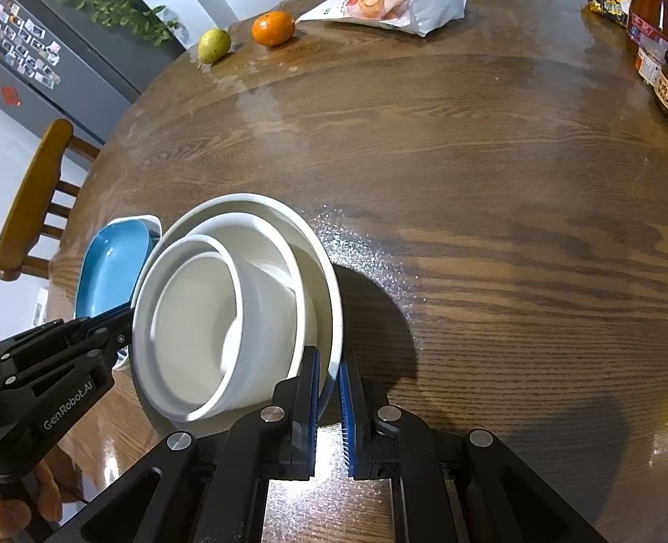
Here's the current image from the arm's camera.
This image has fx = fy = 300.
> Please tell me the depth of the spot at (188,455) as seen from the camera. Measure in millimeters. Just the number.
58
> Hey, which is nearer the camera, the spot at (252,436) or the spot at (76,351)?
spot at (252,436)
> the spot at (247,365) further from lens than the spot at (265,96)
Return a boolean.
False
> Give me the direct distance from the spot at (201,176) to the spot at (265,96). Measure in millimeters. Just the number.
117
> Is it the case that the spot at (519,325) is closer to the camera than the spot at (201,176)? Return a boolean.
True
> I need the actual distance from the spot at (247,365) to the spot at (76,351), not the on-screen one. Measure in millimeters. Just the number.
90
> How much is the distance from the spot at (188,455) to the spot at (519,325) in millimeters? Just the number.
165
